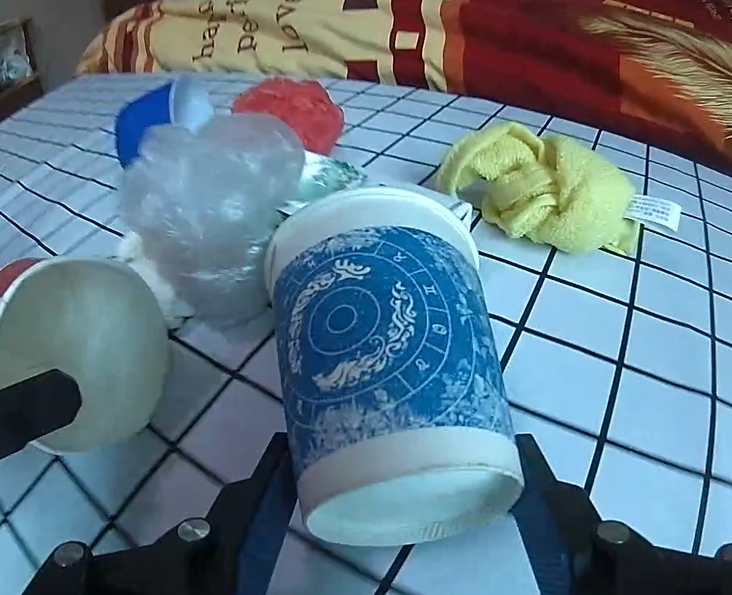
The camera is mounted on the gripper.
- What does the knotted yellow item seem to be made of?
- It seems to be made of soft, fluffy fabric.
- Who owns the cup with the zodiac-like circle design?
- The photo can't tell us who owns that cup.
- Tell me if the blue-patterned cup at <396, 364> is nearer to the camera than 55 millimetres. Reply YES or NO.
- NO
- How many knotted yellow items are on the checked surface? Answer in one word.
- One
